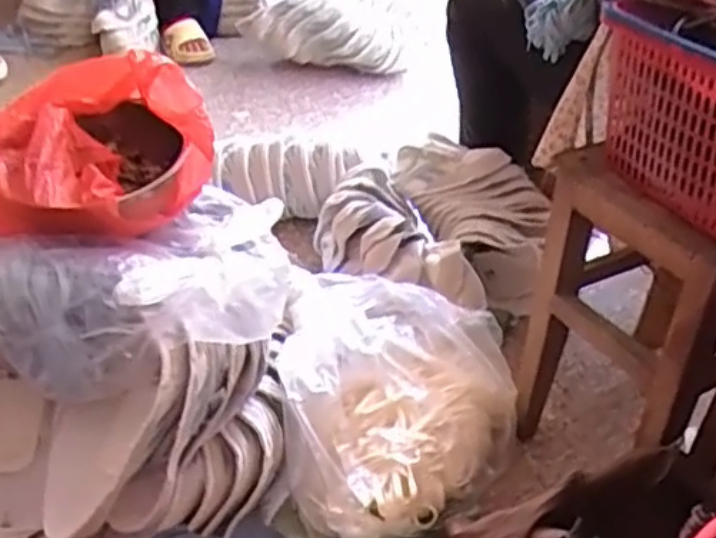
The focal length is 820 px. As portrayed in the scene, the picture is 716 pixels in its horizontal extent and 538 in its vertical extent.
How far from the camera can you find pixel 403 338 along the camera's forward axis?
3.474ft

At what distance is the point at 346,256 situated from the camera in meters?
1.307

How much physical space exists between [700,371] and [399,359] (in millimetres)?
366

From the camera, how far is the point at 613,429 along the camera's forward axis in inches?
44.65

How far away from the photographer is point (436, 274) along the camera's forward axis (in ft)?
3.953

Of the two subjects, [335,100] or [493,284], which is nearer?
[493,284]

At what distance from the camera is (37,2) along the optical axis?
70.15 inches

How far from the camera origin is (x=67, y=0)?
1.885 m

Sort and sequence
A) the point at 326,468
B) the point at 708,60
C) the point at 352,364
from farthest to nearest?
the point at 352,364 → the point at 326,468 → the point at 708,60

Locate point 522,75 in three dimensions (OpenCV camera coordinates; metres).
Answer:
(0.314, -0.369, 1.563)

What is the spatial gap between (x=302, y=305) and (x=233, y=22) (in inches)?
55.11

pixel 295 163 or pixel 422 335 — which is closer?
pixel 422 335

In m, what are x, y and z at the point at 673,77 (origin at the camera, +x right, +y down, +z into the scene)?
(0.289, -0.175, 0.748)

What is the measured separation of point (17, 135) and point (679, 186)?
0.684 meters

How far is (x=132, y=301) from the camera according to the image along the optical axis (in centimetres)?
77.2

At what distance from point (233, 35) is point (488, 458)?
1613 millimetres

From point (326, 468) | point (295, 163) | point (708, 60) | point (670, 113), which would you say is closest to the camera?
point (708, 60)

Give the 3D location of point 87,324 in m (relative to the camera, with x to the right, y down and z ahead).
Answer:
(-0.260, 0.053, 0.801)

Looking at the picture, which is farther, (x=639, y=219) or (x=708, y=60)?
(x=639, y=219)

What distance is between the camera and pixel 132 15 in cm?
206.9

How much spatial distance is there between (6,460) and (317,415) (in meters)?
0.336

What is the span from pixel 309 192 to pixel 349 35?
837mm

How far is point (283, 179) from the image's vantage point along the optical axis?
155.0 cm
